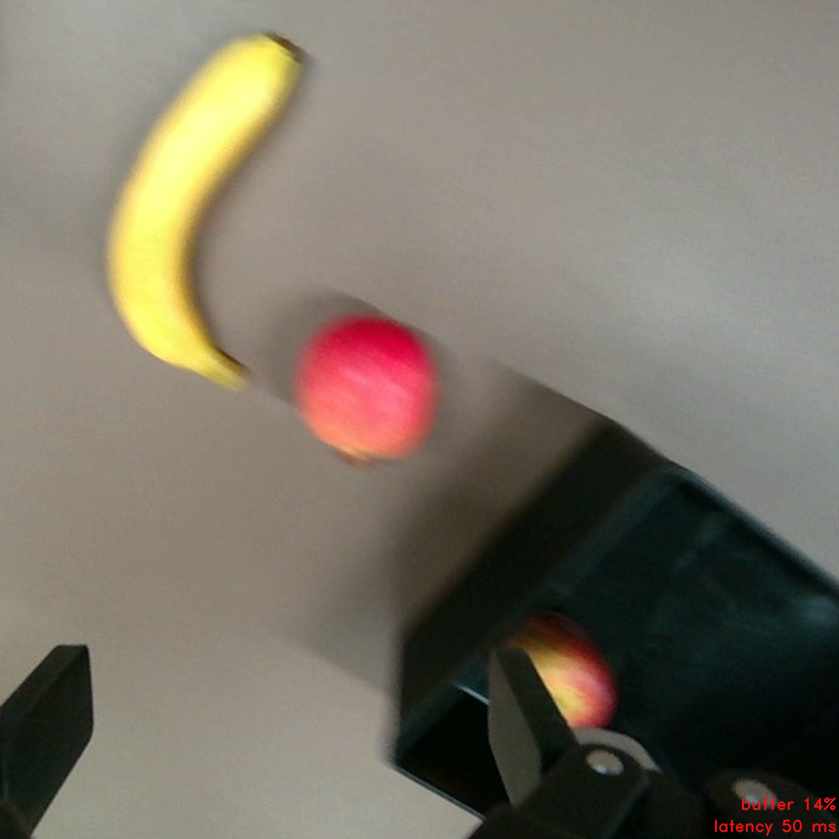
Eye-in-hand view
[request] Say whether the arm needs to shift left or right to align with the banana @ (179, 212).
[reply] left
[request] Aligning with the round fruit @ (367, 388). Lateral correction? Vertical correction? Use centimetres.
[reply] 2.8 cm to the right, then 6.5 cm up
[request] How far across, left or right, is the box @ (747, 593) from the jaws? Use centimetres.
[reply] 29.1 cm to the right
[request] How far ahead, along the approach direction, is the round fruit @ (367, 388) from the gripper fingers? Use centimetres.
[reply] 19.2 cm
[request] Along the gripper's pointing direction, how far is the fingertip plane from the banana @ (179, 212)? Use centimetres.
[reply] 21.0 cm
